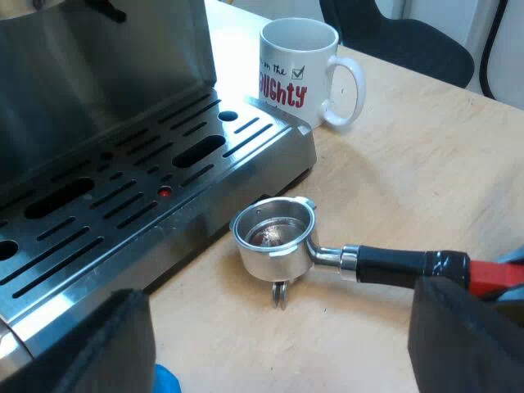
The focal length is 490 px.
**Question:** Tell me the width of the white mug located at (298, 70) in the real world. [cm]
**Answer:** approx. 10.8 cm

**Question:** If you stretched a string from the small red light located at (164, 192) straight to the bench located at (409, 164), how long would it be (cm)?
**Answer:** approx. 26.3 cm

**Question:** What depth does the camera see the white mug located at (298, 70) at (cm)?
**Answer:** approx. 49.6 cm

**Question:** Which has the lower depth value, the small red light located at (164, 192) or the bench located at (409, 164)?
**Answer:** the small red light

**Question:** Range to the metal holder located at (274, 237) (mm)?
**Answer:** approx. 377 mm

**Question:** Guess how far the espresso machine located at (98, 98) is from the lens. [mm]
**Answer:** approx. 412 mm

